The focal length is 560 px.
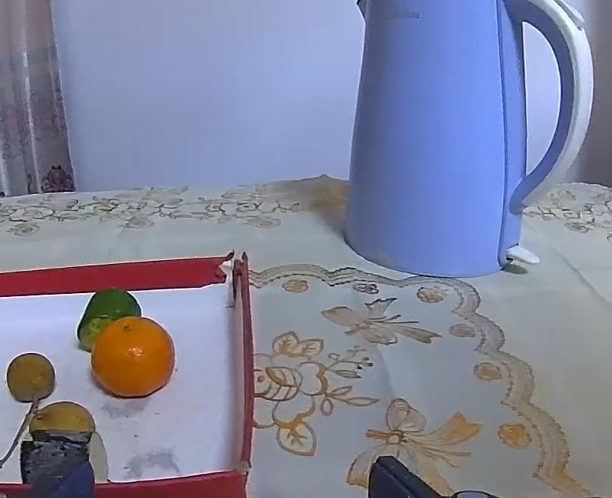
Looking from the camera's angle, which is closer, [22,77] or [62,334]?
[62,334]

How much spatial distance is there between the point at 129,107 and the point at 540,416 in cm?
116.4

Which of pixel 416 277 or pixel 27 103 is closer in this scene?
pixel 416 277

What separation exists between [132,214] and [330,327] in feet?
0.953

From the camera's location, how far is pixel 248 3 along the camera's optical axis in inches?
42.37

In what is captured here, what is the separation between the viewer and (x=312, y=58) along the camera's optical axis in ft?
3.556

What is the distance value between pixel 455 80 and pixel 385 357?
0.210 m

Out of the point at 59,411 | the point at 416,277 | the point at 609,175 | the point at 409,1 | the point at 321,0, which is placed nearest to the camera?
the point at 59,411

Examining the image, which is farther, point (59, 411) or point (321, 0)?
point (321, 0)

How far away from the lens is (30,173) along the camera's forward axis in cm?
130.1

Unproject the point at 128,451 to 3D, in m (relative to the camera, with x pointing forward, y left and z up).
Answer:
(0.250, 0.083, -0.095)

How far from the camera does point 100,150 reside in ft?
4.265

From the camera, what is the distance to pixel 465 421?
0.914 feet

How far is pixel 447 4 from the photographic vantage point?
0.382m

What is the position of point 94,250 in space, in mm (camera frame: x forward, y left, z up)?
(480, 184, 1)

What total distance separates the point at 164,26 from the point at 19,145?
0.459 metres

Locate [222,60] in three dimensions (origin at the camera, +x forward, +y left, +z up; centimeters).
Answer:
(113.7, 16.2, 39.3)

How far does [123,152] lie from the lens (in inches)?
50.62

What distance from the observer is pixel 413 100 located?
0.416 meters

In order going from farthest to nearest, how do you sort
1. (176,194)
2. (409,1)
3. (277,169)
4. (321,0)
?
1. (277,169)
2. (321,0)
3. (176,194)
4. (409,1)

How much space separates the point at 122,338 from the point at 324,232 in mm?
272

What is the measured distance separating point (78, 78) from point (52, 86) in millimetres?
79

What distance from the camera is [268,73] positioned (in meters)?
1.122
